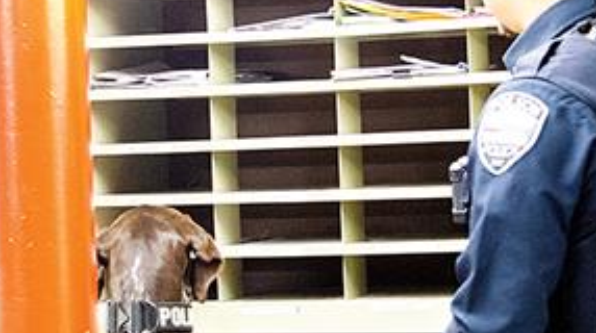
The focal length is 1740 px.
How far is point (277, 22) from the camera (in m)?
4.242
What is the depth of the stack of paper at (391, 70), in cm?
415.2
